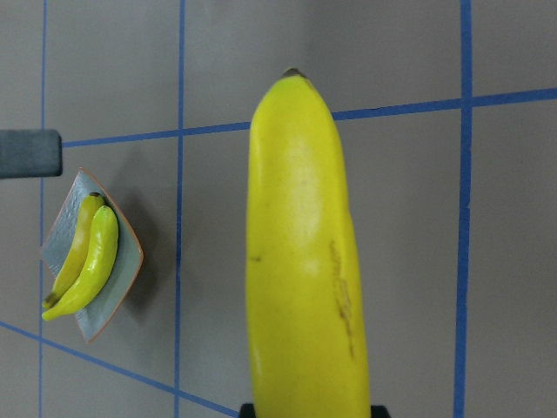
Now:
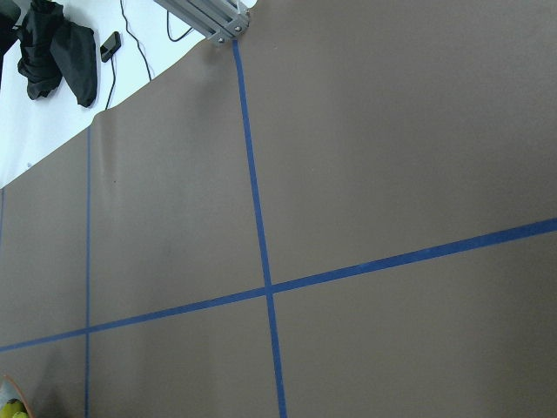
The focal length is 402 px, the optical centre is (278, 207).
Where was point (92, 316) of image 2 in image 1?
[187, 117]
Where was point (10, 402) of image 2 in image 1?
[93, 195]
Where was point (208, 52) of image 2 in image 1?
out of view
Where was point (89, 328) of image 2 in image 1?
[182, 130]
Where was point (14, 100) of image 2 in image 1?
out of view
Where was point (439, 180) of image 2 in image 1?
out of view
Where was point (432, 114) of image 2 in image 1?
out of view
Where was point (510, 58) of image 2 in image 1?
out of view
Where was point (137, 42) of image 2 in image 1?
out of view
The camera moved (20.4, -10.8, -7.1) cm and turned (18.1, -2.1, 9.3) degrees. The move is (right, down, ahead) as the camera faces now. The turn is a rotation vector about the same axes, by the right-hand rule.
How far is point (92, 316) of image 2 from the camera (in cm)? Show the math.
Same point in image 1: (187, 117)
Lens distortion: small
Corrected for the turn = (187, 117) rotated by (-18.1, 2.1, -9.3) degrees = (201, 260)
Disparity in x = 201 - 92 = 109 px
Pixels from centre = 201 - 278 = -77 px
Depth = (focal length * move right - pixels from centre * move ahead) / disparity = (402 * 20.4 - (-77) * (-7.1)) / 109 = (8200.8 - 546.7) / 109 = 7654.1 / 109 = 70.2 cm
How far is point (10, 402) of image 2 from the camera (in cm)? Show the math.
Same point in image 1: (93, 195)
Lens distortion: small
Corrected for the turn = (93, 195) rotated by (-18.1, 2.1, -9.3) degrees = (112, 355)
Disparity in x = 112 - 10 = 102 px
Pixels from centre = 112 - 278 = -166 px
Depth = (focal length * move right - pixels from centre * move ahead) / disparity = (402 * 20.4 - (-166) * (-7.1)) / 102 = (8200.8 - 1178.6) / 102 = 7022.2 / 102 = 68.8 cm
